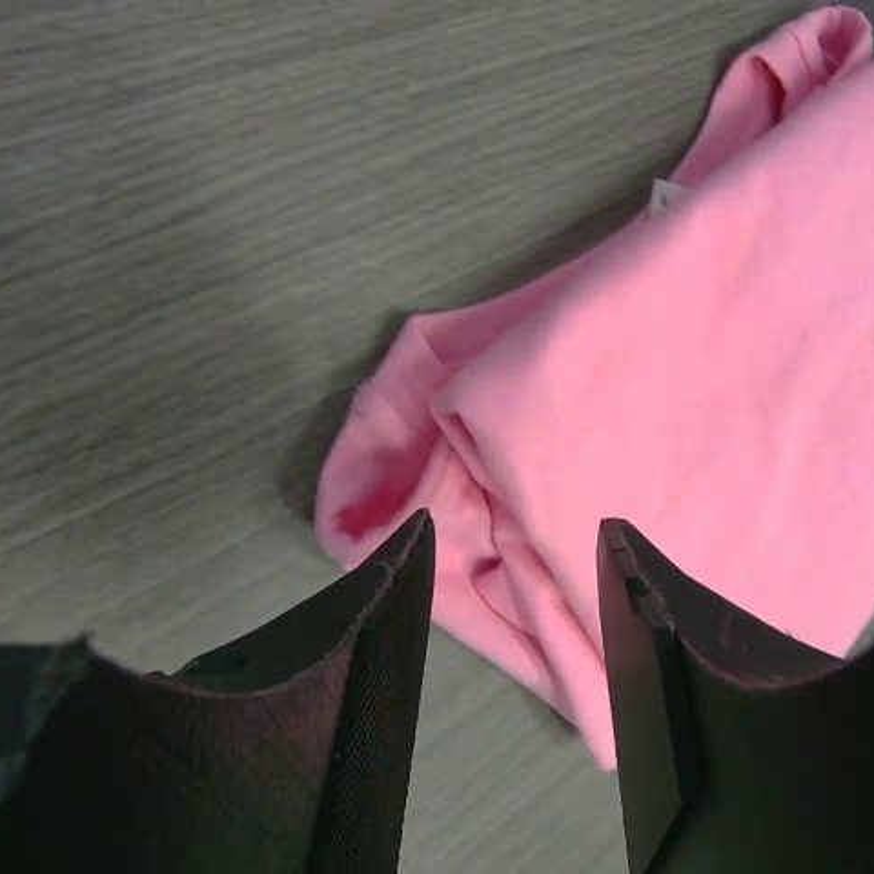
Where is the small white label vertically in the frame compared to the pink cloth at column 751, row 381, up or down? Up
Is the small white label to be moved right or left in the image to line up with the gripper, which stays still? Left
Quick check: is the hand left or right of the pink cloth at column 751, row 381 in the frame? Left
